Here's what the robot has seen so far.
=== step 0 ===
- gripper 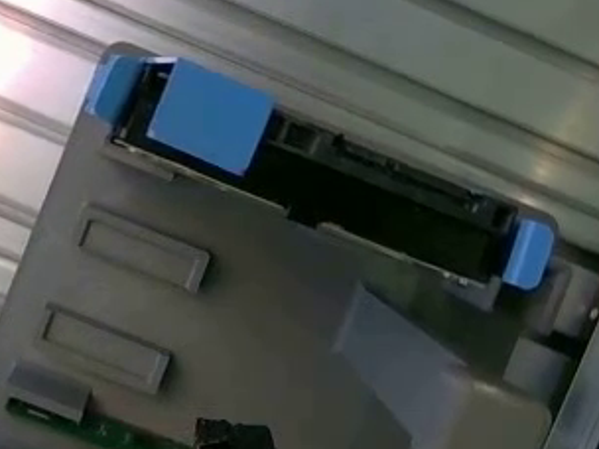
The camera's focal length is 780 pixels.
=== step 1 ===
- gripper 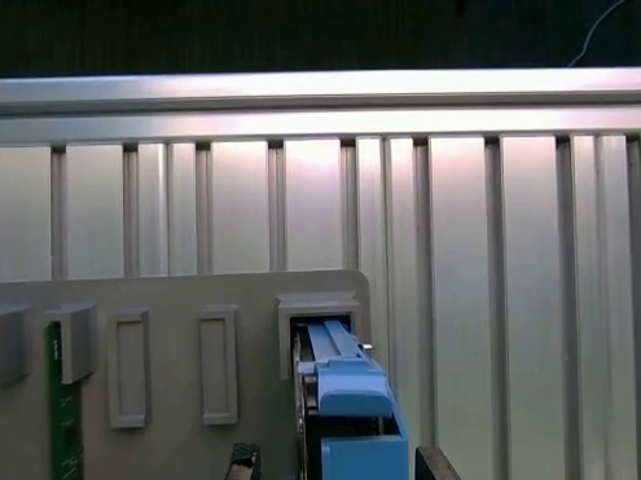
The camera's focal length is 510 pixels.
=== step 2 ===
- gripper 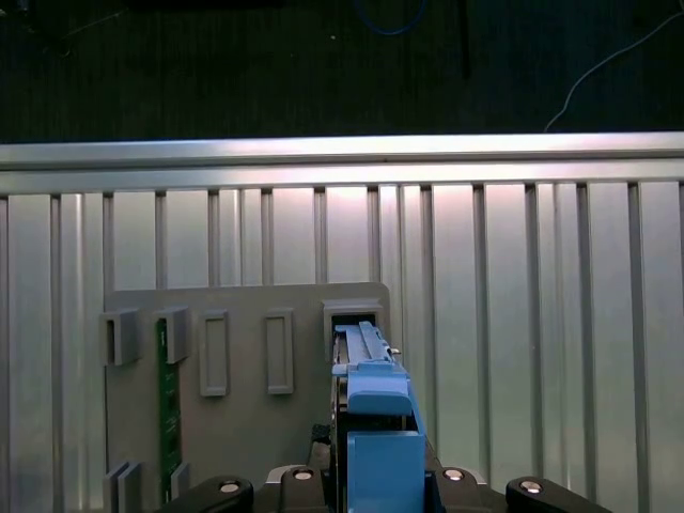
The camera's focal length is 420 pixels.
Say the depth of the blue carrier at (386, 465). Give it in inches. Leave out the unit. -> 4.3
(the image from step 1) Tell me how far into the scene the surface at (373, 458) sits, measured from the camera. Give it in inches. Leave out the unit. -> 4.8
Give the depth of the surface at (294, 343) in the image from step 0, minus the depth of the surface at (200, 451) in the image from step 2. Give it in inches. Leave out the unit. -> 1.9
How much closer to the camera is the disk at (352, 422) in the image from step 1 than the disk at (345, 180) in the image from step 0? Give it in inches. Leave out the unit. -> 2.8
